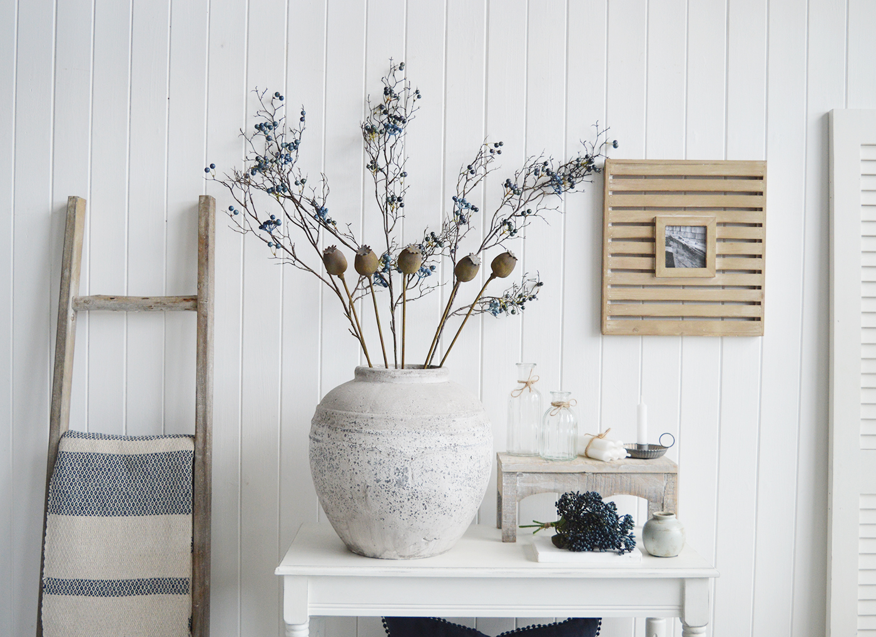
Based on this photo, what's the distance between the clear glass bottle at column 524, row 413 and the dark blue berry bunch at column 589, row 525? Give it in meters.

0.295 meters.

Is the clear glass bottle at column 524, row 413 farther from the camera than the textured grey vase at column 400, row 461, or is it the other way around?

The clear glass bottle.

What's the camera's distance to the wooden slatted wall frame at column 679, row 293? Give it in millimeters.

1948 millimeters.

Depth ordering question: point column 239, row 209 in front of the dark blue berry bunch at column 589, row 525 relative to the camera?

Nope.

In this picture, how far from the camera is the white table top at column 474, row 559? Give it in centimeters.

168.2 centimeters.

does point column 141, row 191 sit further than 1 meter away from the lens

Yep.

